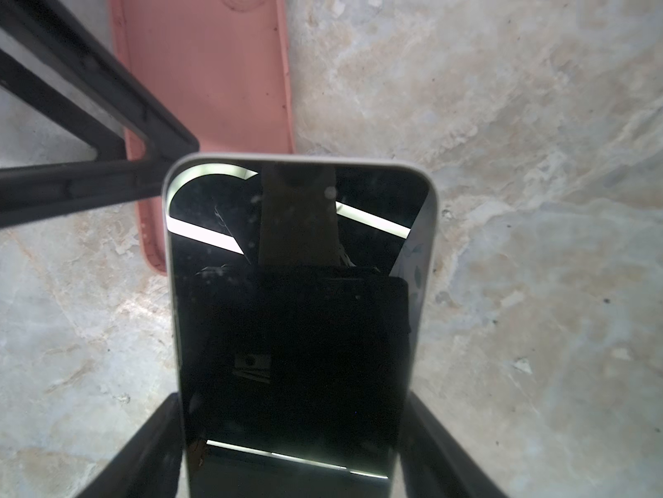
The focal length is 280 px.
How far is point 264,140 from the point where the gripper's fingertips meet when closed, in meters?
0.103

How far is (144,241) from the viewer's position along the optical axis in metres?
0.121

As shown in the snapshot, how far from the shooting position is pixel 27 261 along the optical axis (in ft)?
0.382

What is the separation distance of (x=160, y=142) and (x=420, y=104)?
10.9cm

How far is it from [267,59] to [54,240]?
130 millimetres

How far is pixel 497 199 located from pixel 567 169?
1.23 inches

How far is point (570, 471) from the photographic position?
150mm

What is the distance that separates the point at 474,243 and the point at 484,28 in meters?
0.087

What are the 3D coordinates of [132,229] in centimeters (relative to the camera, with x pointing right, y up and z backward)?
(-9.5, 0.9, -12.1)

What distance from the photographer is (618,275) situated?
0.145 metres

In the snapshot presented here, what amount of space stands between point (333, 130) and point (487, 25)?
76mm

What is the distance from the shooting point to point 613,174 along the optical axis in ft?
0.464

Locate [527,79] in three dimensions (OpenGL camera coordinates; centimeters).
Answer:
(8.3, 6.8, -13.5)

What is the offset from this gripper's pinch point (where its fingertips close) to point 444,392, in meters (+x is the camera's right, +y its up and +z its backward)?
(0.068, -0.013, -0.049)

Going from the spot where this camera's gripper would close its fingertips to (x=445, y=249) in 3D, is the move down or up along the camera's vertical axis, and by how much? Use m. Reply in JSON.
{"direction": "up", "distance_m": 0.051}

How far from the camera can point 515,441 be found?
0.146m

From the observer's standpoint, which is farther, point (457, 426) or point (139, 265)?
point (457, 426)

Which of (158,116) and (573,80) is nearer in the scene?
(158,116)

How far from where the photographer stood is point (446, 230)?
0.446 ft

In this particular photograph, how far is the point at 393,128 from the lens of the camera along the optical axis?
130 millimetres

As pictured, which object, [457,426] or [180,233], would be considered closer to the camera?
[180,233]

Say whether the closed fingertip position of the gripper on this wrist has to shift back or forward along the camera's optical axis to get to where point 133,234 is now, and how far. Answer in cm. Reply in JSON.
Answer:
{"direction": "forward", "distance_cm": 2.8}

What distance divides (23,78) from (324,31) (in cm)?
11.8

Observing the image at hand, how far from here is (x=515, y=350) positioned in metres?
0.143

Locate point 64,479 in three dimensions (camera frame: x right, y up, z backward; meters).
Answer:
(-0.139, -0.113, -0.125)
